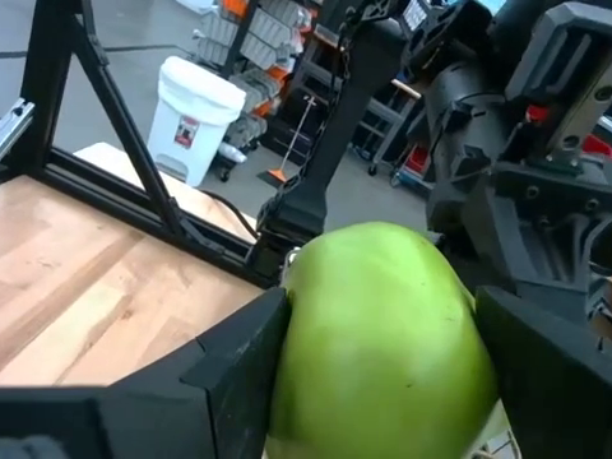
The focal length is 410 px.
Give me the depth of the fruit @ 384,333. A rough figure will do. 0.08 m
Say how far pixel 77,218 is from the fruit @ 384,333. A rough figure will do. 0.59 m
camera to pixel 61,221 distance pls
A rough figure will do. 0.56 m
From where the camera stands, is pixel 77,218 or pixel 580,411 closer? pixel 580,411
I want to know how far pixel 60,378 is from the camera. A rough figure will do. 0.40 m
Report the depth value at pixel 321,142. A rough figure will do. 0.54 m
